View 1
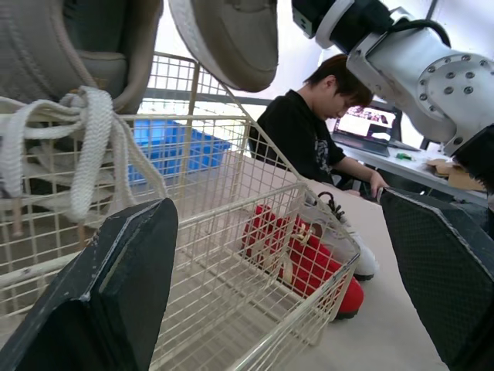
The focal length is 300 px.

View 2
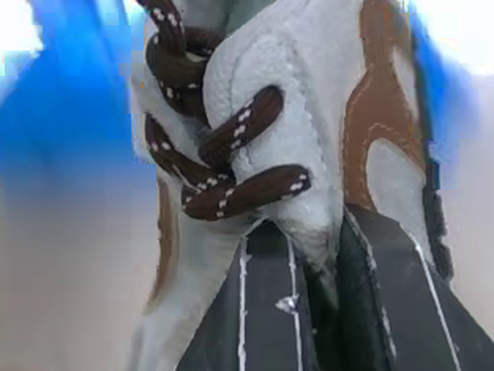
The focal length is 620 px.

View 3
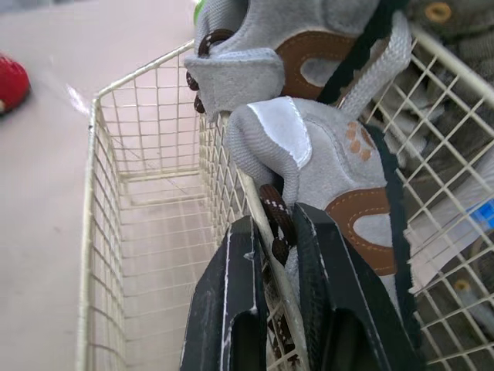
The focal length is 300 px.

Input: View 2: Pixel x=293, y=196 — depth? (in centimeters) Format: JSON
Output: {"value_cm": 8.5}
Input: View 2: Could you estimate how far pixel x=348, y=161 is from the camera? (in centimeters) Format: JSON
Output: {"value_cm": 9.9}
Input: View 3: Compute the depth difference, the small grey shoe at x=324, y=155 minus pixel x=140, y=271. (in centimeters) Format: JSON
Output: {"value_cm": -12.8}
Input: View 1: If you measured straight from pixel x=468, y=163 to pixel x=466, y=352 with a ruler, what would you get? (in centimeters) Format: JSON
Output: {"value_cm": 20.8}
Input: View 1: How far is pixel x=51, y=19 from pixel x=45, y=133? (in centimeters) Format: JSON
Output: {"value_cm": 5.6}
